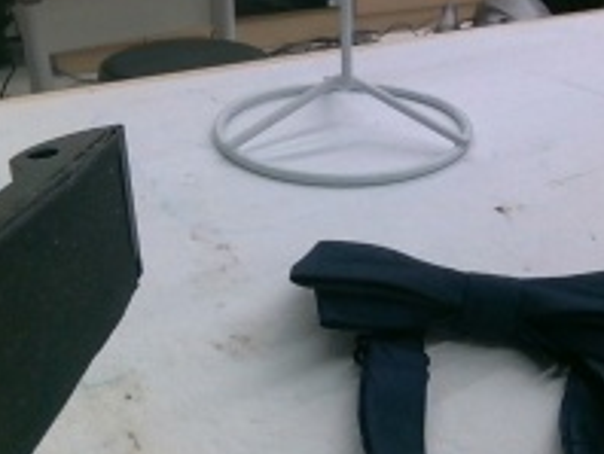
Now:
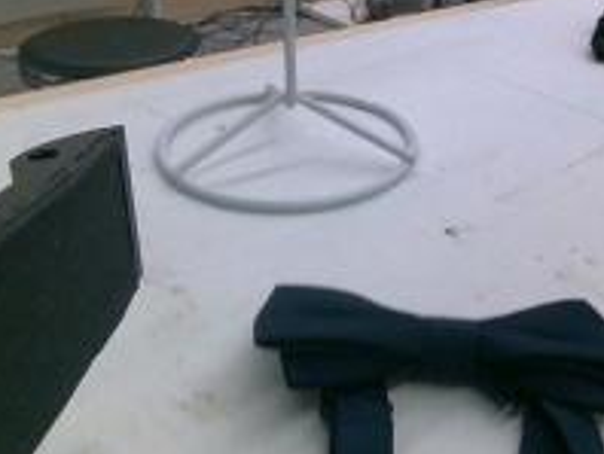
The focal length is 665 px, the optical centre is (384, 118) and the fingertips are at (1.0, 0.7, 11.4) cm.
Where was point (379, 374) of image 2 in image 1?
[417, 324]
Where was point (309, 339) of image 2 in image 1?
[347, 279]
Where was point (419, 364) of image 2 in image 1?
[459, 316]
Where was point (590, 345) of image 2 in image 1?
out of view
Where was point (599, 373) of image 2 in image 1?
out of view
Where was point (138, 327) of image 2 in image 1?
[182, 275]
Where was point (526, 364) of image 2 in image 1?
[571, 320]
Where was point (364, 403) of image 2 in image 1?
[399, 351]
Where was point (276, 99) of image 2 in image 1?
[331, 81]
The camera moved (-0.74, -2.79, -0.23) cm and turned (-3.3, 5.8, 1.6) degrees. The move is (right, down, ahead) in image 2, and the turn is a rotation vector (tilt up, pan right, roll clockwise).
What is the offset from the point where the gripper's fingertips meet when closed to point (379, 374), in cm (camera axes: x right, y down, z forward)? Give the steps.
Same point in image 1: (417, 324)
Lens distortion: small
Corrected for the turn = (417, 324) rotated by (3.3, -5.8, -1.6) degrees = (355, 283)
Parallax in y = 283 − 374 = -91 px
Pixels from centre = 283 − 118 = 165 px
Depth = (focal length × move down − pixels from centre × move ahead) / parallax = (665 × (-2.79) − 165 × (-0.23)) / (-91) = (-1855.35 − (-37.95)) / (-91) = -1817.4 / (-91) = 20.0 cm
Right of the camera = (x − centre x) × depth / focal length = (379 − 384) × 20.0 / 665 = -0.2 cm
Down from the camera = (y − centre y) × depth / focal length = (374 − 118) × 20.0 / 665 = 7.7 cm
From the fingertips = (right, down, depth) − fingertips = (-0.2, 7.7, 20.0) − (1.0, 0.7, 11.4) = (-1.2, 7.0, 8.6) cm
Would closing now pinch that exact spot? no
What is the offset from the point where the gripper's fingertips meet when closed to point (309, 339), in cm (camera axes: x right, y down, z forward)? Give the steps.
Same point in image 1: (347, 279)
Lens distortion: small
Corrected for the turn = (347, 279) rotated by (3.3, -5.8, -1.6) degrees = (284, 242)
Parallax in y = 242 − 339 = -97 px
Pixels from centre = 242 − 118 = 124 px
Depth = (focal length × move down − pixels from centre × move ahead) / parallax = (665 × (-2.79) − 124 × (-0.23)) / (-97) = (-1855.35 − (-28.52)) / (-97) = -1826.83 / (-97) = 18.8 cm
Right of the camera = (x − centre x) × depth / focal length = (309 − 384) × 18.8 / 665 = -2.1 cm
Down from the camera = (y − centre y) × depth / focal length = (339 − 118) × 18.8 / 665 = 6.2 cm
From the fingertips = (right, down, depth) − fingertips = (-2.1, 6.2, 18.8) − (1.0, 0.7, 11.4) = (-3.1, 5.5, 7.4) cm
Would closing now pinch that exact spot? no
